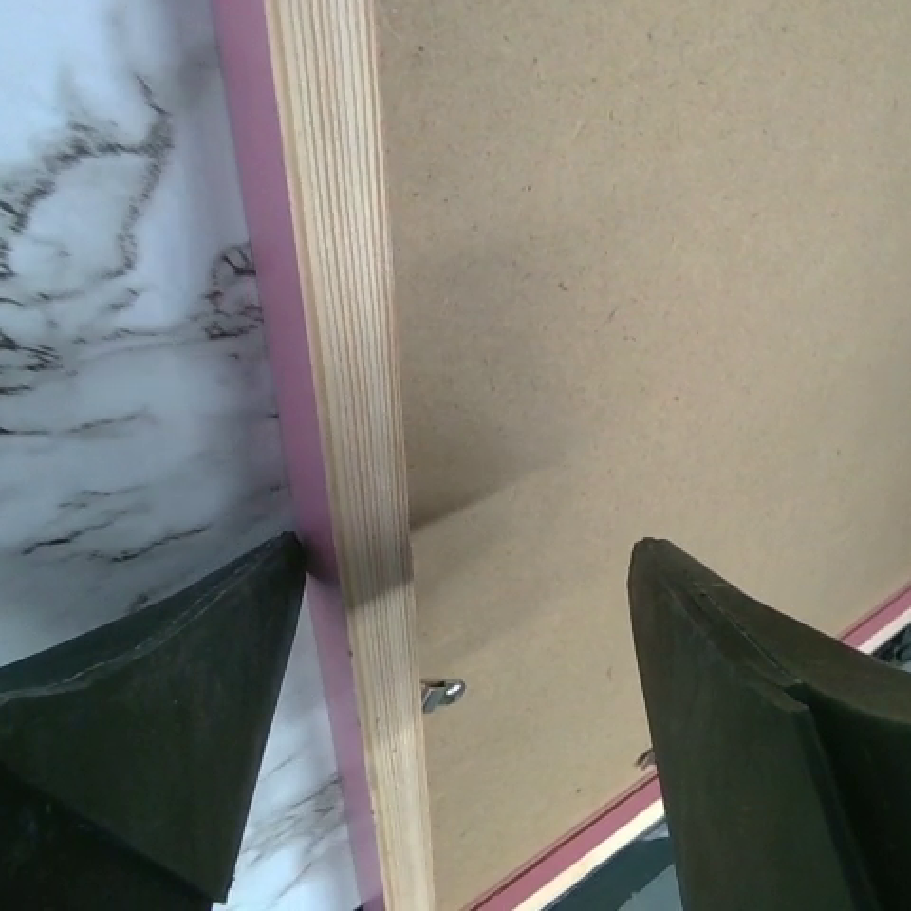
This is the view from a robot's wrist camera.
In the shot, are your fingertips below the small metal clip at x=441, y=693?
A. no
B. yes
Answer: A
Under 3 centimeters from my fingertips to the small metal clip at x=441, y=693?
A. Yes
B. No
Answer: B
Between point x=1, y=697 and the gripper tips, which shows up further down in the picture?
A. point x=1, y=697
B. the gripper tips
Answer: A
